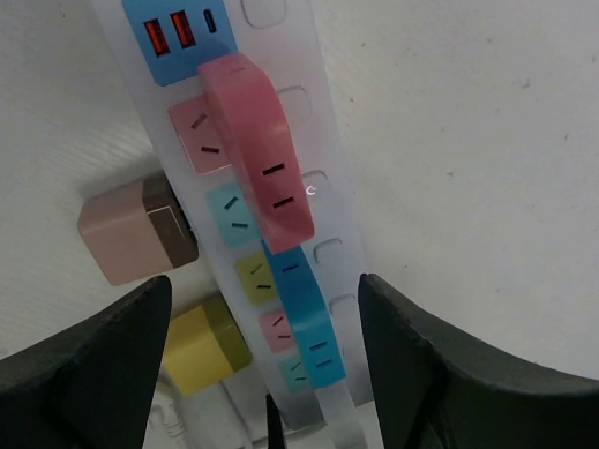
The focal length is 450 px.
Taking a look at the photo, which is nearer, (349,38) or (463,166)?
(349,38)

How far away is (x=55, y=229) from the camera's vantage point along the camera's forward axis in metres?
0.21

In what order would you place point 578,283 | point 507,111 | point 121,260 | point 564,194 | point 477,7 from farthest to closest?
point 578,283 > point 564,194 > point 507,111 > point 477,7 > point 121,260

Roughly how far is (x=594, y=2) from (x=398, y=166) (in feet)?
0.48

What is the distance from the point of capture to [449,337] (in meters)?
0.09

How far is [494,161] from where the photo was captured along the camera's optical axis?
289 mm

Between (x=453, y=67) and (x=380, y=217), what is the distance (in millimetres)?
96

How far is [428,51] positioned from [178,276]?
0.18m

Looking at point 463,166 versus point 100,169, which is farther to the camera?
point 463,166

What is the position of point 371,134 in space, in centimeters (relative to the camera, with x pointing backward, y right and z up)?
(-24.8, 3.9, 5.0)

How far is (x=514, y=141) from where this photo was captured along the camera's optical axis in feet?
0.94

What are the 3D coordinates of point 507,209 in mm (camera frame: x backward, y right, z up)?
(-316, 145, 11)

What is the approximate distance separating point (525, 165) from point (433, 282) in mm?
101

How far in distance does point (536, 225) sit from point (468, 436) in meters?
0.31

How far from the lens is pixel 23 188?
0.20 metres

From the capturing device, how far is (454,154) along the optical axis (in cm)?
27.5

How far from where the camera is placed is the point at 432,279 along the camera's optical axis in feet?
1.07

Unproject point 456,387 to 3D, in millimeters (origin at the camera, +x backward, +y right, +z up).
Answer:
(-68, 23, -24)

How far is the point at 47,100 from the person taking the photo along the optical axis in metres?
0.19

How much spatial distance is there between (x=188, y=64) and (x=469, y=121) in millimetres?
187

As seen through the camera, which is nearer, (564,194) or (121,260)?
(121,260)

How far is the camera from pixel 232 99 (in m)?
0.12

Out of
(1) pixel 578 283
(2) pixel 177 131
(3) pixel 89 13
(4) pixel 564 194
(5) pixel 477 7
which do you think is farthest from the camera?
(1) pixel 578 283
